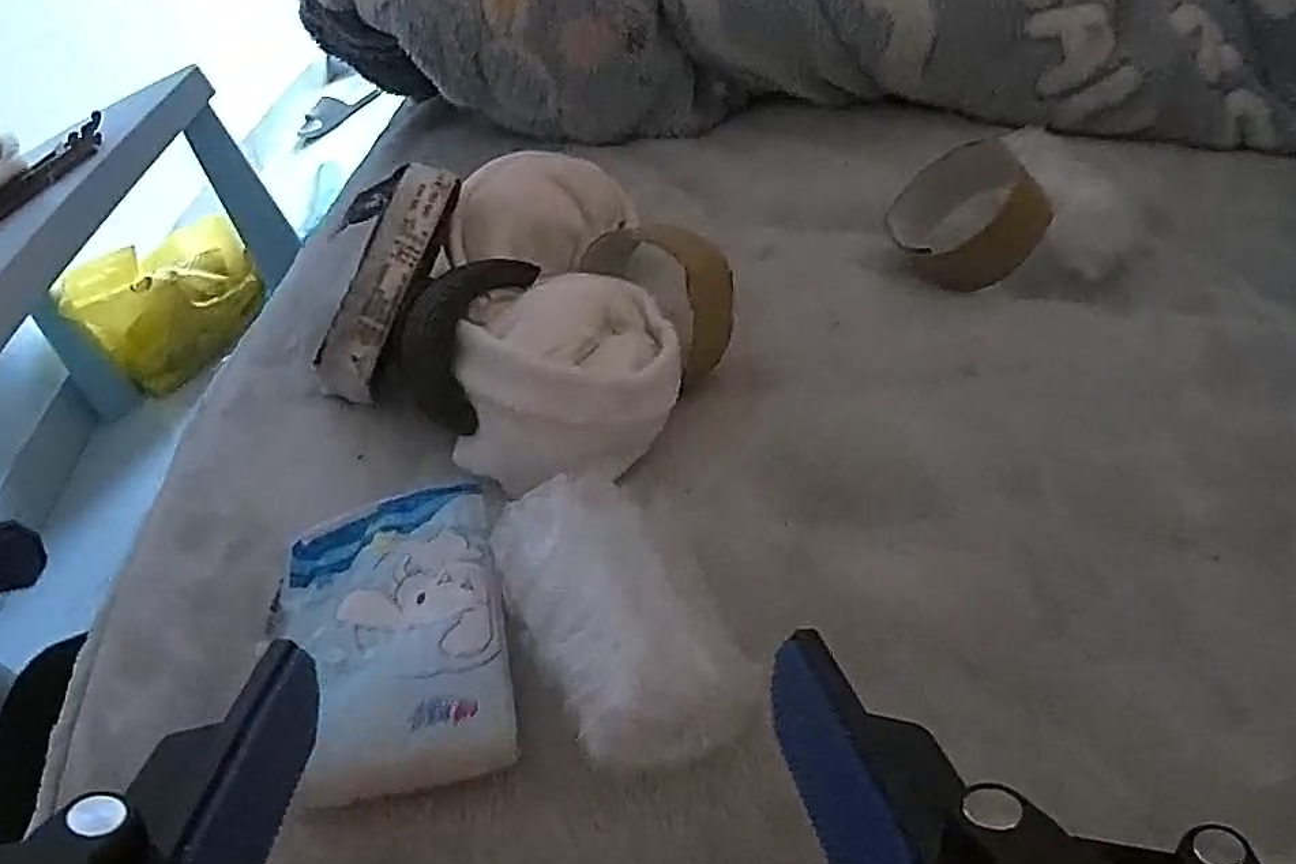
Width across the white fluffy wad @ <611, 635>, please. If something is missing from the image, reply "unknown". roughly 3.5cm
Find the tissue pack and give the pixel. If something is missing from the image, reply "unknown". <409, 652>
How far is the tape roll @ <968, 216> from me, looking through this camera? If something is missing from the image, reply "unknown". roughly 23.4cm
